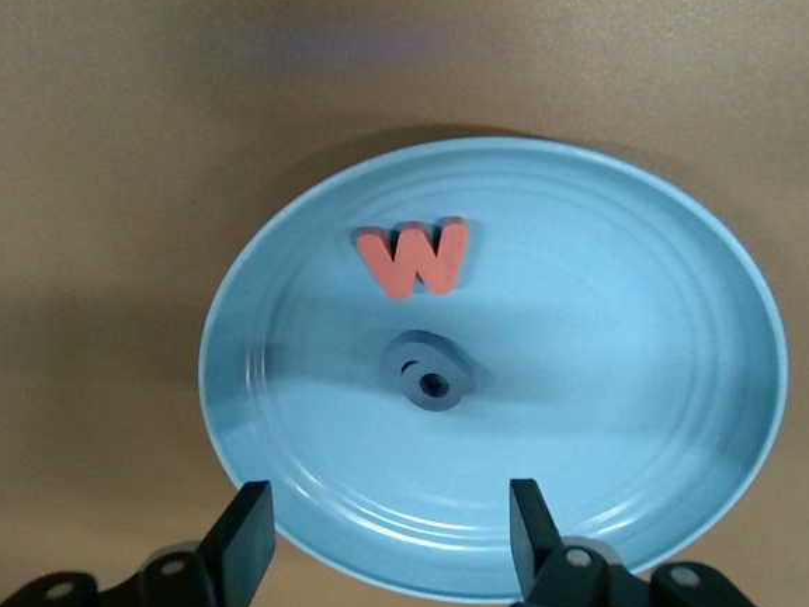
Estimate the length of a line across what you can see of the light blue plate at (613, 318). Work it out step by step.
Physical span ≈ 18.9 cm
Edges: (210, 433), (773, 300)
Span in pixels = √((773 − 210)² + (433 − 300)²) = 578 px
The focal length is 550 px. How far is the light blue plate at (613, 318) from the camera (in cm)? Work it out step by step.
Depth = focal length × physical span / span in pixels = 550 × 18.9 / 578 = 18.0 cm
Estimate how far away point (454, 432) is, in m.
0.218
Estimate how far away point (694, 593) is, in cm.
9.7
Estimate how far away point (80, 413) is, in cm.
22.9
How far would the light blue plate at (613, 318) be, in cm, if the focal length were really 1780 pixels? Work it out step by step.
Depth = focal length × physical span / span in pixels = 1780 × 18.9 / 578 = 58.2 cm
